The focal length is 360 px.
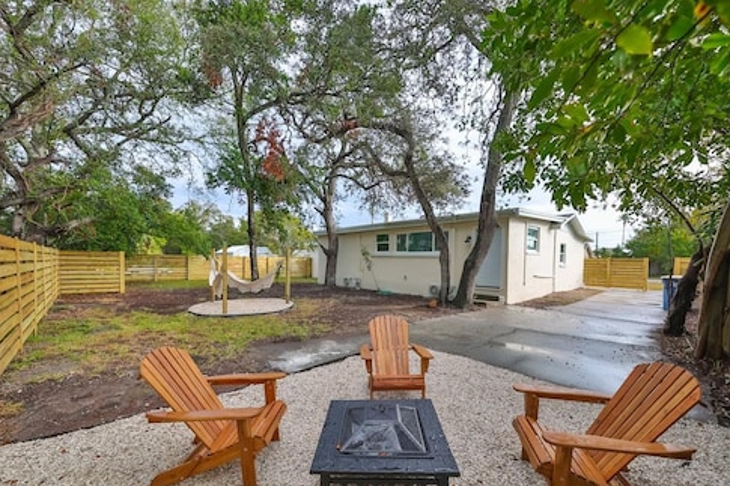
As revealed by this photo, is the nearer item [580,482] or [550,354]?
[580,482]

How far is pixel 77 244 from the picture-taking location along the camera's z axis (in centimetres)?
1529

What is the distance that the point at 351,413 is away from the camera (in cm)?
252

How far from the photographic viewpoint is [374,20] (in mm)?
7798

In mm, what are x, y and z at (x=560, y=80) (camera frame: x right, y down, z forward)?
(534, -436, 1010)

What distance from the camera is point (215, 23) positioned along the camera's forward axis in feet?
29.2

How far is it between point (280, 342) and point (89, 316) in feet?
16.8

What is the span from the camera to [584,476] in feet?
6.25

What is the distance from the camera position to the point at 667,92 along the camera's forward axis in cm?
152

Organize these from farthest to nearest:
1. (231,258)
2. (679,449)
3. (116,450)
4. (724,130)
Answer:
(231,258), (724,130), (116,450), (679,449)

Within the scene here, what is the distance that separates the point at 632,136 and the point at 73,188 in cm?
1332

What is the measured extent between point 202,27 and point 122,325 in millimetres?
6980

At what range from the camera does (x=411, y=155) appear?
929 centimetres

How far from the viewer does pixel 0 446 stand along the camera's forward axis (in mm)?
2653

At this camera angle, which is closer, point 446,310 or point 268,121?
point 446,310

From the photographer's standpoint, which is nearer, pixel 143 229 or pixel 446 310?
pixel 446 310

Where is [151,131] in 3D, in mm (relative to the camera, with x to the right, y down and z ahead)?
(-6660, -3411, 11753)

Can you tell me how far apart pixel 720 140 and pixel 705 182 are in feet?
6.11

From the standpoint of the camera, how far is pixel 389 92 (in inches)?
308

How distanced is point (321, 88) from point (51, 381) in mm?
7512

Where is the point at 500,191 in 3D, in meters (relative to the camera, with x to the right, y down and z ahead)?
(3.50, -1.27, 9.36)

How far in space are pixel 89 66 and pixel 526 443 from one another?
9876 mm

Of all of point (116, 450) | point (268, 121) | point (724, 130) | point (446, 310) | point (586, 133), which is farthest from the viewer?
point (268, 121)
